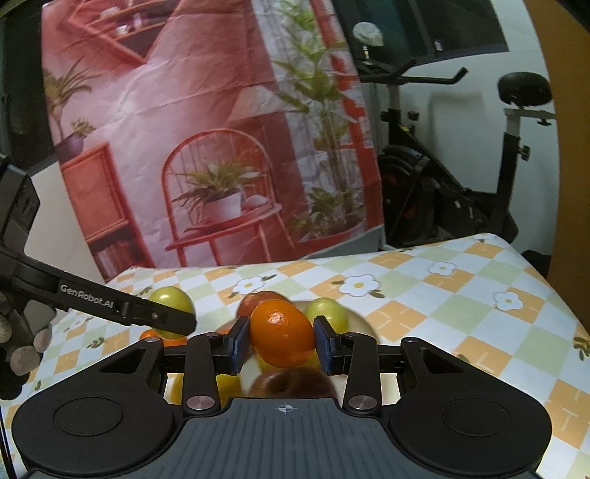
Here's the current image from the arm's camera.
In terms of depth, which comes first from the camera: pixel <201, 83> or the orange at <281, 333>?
The orange at <281, 333>
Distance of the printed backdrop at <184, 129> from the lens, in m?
0.838 m
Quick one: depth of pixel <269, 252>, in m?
1.107 m
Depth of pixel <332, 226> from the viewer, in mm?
1189 mm
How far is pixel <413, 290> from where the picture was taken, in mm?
317 mm
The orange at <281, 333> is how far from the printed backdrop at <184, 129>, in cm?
92.6 cm
